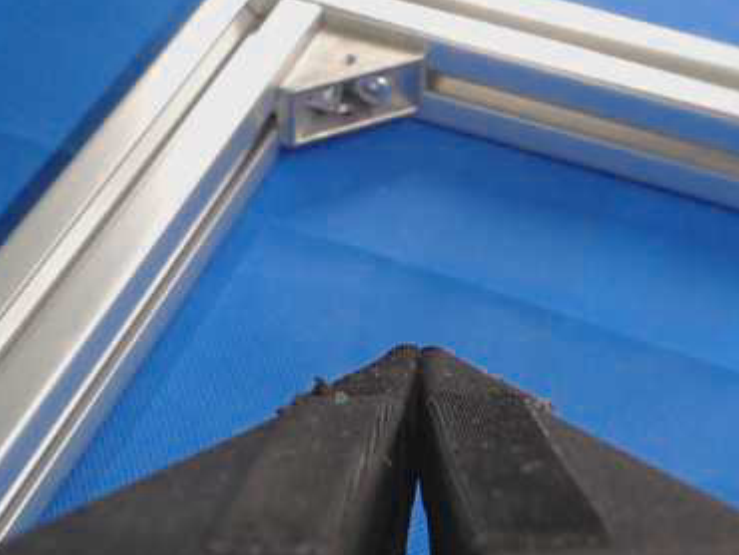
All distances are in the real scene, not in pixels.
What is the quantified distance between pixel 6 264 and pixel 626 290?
0.14m

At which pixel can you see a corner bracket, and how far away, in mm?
(350,88), 333 mm

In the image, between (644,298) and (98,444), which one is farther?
(644,298)

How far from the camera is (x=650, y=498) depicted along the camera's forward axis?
84 millimetres

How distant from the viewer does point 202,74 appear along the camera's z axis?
0.33m

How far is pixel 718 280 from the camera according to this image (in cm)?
30.6

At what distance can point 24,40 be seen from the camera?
1.181 ft

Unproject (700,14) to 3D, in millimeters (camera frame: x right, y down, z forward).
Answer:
(99, -79, 384)

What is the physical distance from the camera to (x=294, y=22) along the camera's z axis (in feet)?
1.10

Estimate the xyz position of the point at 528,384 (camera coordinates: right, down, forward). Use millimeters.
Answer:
(35, 24, 281)

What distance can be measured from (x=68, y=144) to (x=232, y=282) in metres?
0.07

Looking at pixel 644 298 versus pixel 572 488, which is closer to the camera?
pixel 572 488

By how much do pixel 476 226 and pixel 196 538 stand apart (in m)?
0.24

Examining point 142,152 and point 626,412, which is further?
point 142,152

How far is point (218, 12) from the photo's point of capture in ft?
1.12

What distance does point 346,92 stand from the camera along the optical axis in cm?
33.4

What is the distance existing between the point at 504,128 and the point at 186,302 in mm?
97

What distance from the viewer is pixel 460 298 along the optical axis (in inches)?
11.74
